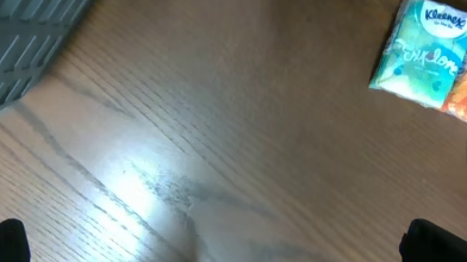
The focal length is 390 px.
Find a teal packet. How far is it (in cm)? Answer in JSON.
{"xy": [435, 29], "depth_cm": 28.1}
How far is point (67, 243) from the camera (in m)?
0.344
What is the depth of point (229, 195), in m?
0.334
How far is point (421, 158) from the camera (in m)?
0.323
